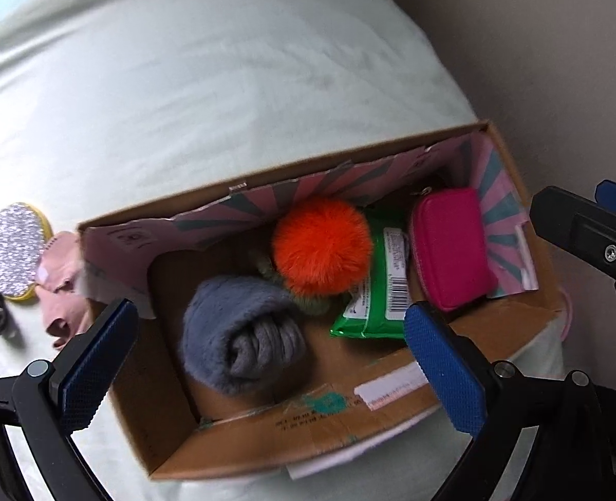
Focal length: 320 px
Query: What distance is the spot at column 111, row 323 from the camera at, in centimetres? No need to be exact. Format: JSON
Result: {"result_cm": 8}
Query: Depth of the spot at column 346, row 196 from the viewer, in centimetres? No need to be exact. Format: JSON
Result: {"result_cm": 24}
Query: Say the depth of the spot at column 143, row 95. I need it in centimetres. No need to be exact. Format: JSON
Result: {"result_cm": 28}
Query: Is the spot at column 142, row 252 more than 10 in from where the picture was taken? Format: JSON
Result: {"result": false}
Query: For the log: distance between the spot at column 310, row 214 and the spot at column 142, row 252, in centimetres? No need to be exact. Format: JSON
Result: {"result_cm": 13}
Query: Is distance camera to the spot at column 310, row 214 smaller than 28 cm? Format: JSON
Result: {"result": true}
